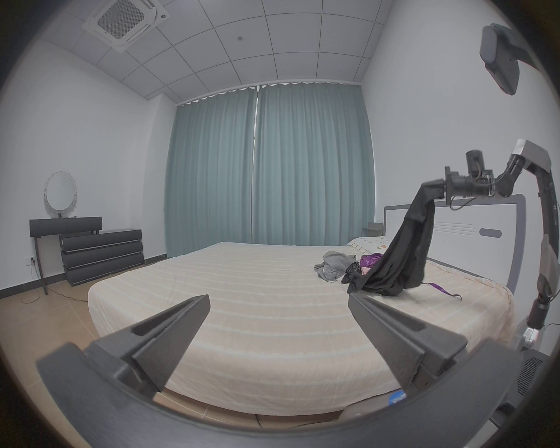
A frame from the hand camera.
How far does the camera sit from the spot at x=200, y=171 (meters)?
Approximately 2.11m
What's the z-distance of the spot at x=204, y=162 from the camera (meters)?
Approximately 2.09m
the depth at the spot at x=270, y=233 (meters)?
Approximately 2.04m
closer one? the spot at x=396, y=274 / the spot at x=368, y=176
The spot at x=396, y=274
